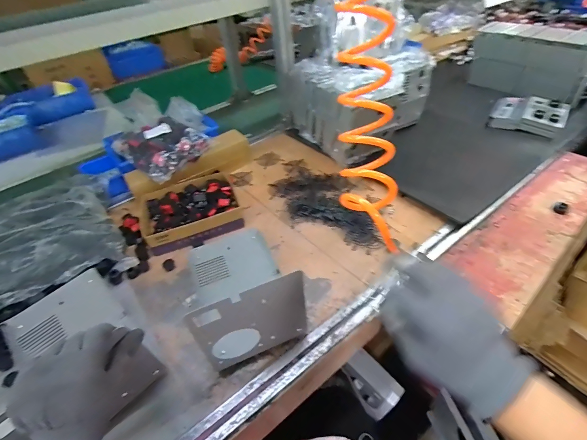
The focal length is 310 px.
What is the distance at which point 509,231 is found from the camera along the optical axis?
643 mm

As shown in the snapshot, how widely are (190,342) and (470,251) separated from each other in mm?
546

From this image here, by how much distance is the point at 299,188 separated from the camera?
2.644ft

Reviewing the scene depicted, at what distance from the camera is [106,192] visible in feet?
2.673

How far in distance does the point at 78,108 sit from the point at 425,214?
140.1 centimetres

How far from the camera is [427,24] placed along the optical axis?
155.0cm

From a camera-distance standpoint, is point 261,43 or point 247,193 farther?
point 261,43

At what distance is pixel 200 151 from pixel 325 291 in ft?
1.564

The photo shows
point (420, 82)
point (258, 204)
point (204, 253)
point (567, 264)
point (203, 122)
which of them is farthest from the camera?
point (203, 122)

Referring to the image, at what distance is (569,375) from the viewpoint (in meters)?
0.433

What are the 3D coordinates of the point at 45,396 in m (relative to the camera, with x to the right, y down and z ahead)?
(-0.233, 0.166, 0.295)

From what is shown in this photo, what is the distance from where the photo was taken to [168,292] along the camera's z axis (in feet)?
1.979

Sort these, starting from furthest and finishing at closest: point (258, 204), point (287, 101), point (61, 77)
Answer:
1. point (61, 77)
2. point (287, 101)
3. point (258, 204)

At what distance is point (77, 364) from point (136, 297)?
29.4 centimetres

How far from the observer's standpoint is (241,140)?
0.897m

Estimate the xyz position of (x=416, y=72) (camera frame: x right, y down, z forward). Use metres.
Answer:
(0.329, -0.397, 0.844)

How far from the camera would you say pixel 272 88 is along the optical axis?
130.5cm

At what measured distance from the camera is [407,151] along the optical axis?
87.0 cm

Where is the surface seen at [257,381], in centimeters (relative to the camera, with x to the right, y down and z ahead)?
(-5.4, 24.2, 47.0)

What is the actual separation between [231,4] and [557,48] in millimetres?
918

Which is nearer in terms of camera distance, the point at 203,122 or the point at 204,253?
the point at 204,253

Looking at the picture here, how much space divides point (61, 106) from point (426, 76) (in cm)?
131.3

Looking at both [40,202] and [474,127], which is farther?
[474,127]
